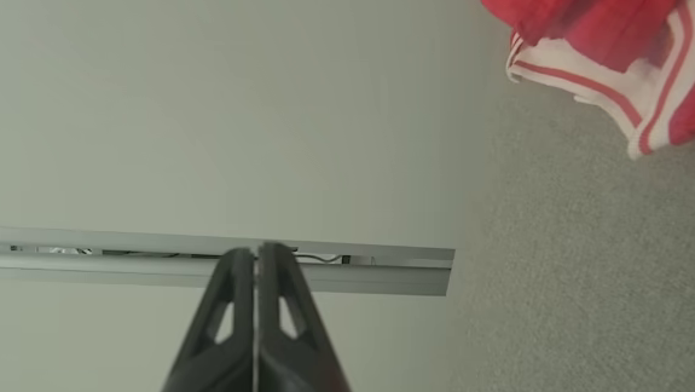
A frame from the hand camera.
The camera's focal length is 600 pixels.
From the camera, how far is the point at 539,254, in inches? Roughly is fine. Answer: 13in
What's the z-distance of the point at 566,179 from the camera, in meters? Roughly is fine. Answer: 0.30m
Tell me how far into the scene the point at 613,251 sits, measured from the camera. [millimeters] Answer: 260mm
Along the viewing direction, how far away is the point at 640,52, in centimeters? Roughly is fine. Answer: 23cm
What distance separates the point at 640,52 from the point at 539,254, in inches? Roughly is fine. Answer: 5in
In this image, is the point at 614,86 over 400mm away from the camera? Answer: no
